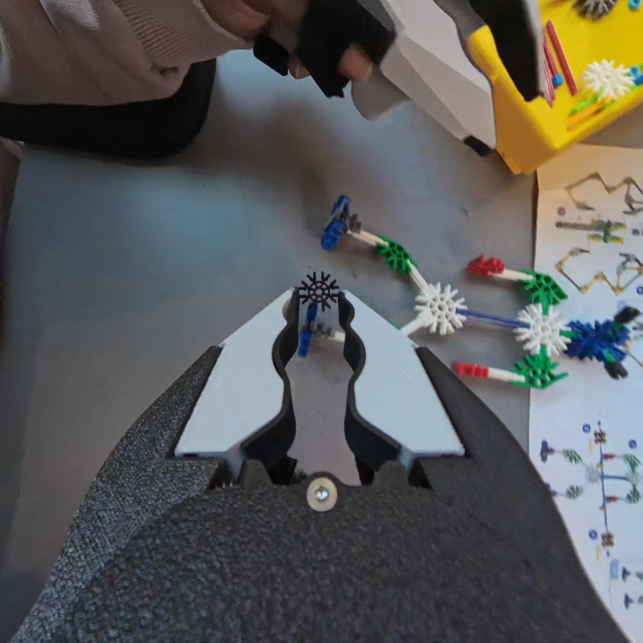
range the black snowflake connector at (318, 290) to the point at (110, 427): 18.4 cm
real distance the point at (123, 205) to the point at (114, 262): 4.5 cm
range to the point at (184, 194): 21.0 cm
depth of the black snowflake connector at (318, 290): 15.2 cm
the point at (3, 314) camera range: 19.9 cm
